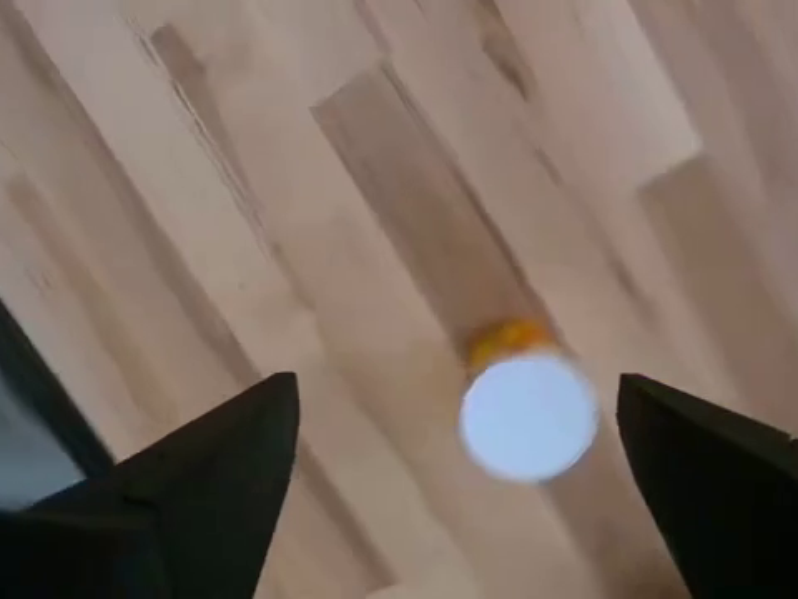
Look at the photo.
- How wide does the hand have to open to take the white cap near (529, 408)? Report lengths in millimeters. A rough figure will do. Answer in a sentence.
- I'd estimate 45 mm.
- Compute the depth of the white cap near (529, 408) in camera coordinates. Report lengths in millimeters. A rough figure will do. Answer in a sentence.
- The camera is 181 mm from the white cap near (529, 408).
